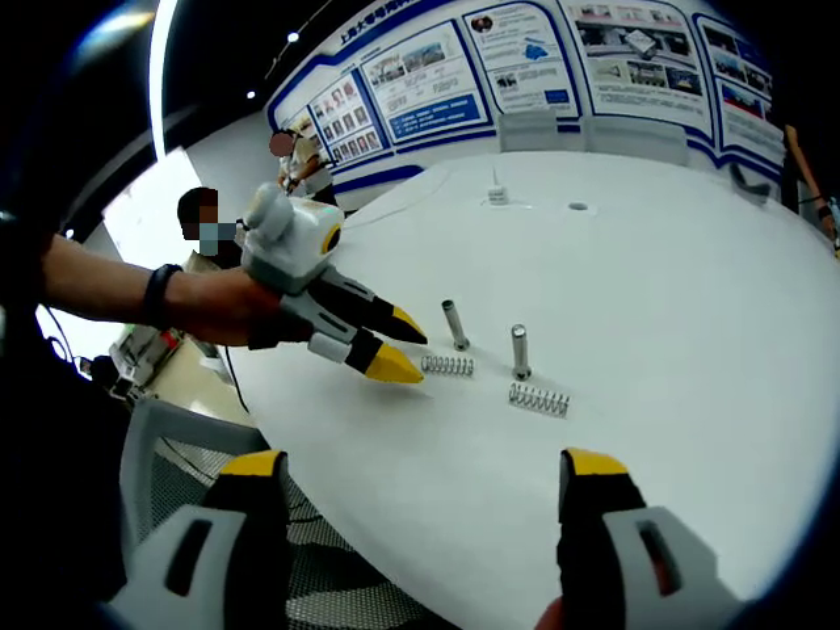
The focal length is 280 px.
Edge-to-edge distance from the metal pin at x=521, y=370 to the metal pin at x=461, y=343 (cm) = 5.9
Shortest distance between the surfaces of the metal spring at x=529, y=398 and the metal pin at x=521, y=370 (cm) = 1.2
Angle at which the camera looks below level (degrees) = 37
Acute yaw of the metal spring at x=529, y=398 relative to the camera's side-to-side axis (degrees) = 30
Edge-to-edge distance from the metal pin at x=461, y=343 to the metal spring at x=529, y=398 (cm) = 7.3
